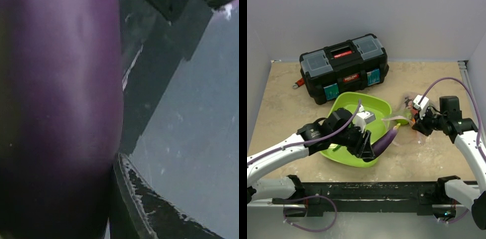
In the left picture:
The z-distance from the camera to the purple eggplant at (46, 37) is 11.1 centimetres.
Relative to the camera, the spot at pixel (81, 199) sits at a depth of 12.6 centimetres.
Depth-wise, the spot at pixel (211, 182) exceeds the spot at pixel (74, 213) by 36.8 centimetres.
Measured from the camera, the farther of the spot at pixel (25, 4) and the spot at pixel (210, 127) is the spot at pixel (210, 127).
